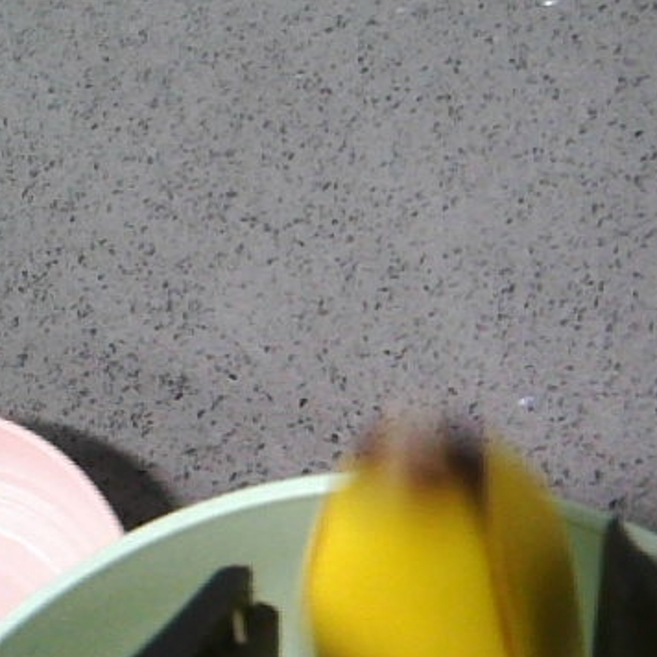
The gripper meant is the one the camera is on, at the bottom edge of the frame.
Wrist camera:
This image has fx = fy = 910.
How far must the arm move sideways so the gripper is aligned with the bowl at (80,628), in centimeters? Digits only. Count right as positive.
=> -6.5
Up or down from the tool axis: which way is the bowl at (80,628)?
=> down
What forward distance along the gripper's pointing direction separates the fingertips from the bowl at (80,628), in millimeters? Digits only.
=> 43
